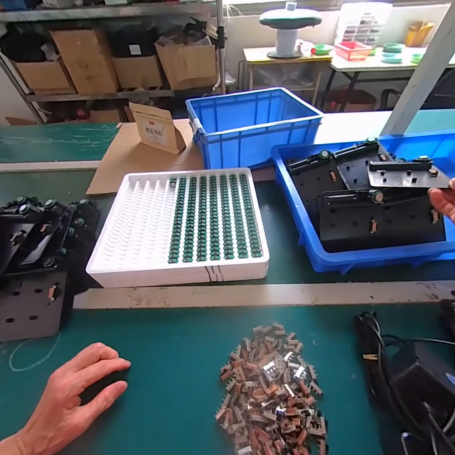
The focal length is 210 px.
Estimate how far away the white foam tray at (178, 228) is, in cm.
46.4
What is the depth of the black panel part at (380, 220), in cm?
36.8
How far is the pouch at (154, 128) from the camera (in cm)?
67.4
